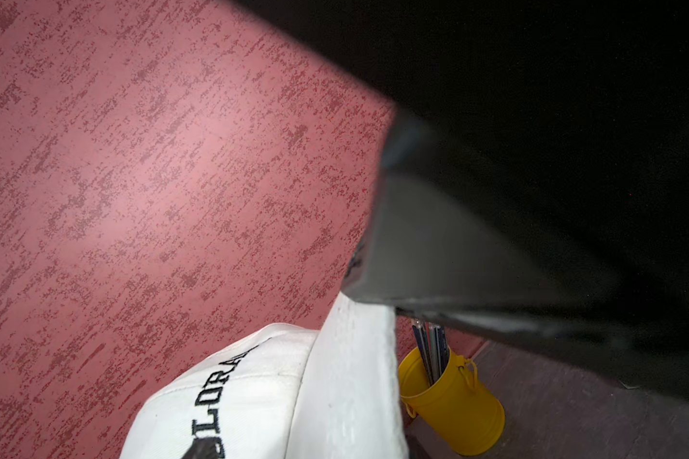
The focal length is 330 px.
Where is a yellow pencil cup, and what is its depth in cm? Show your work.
Location: (457, 406)
Endpoints: (430, 425), (476, 367)
Size in the image = √((476 - 430)² + (425 - 367)²) = 74 px
Physical size ≈ 9.5 cm
Depth = focal length · physical size / size in the image = 330 · 9.5 / 74 = 42.4 cm
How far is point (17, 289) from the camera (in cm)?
51.4
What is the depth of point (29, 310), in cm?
52.0
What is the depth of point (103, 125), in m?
0.499
